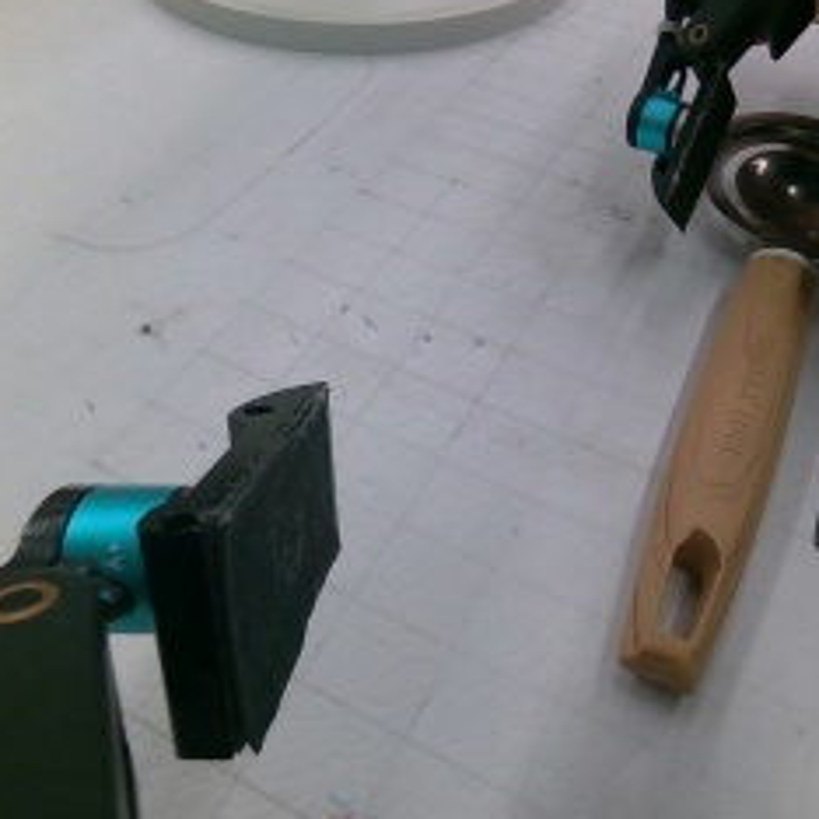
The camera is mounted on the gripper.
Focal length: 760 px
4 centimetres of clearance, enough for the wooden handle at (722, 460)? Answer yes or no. Yes.
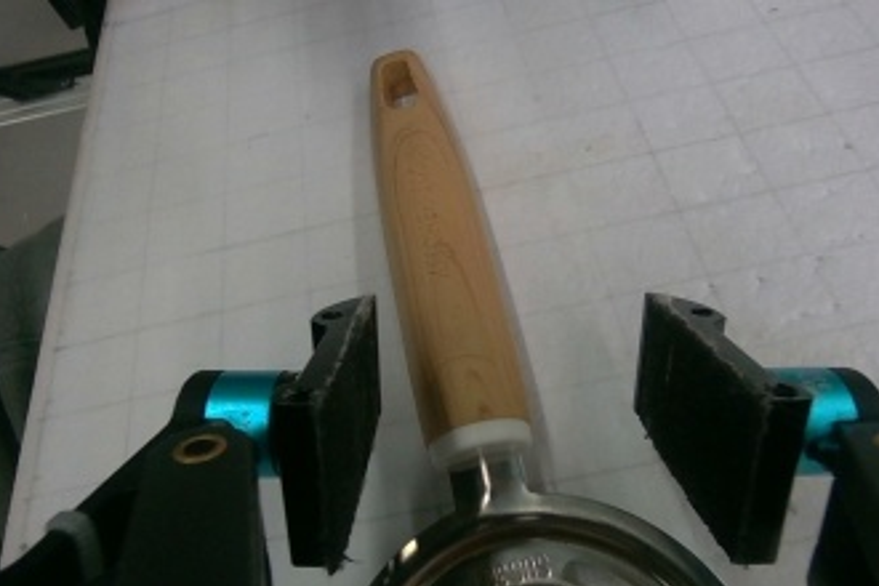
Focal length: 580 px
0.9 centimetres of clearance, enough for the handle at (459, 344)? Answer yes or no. No.
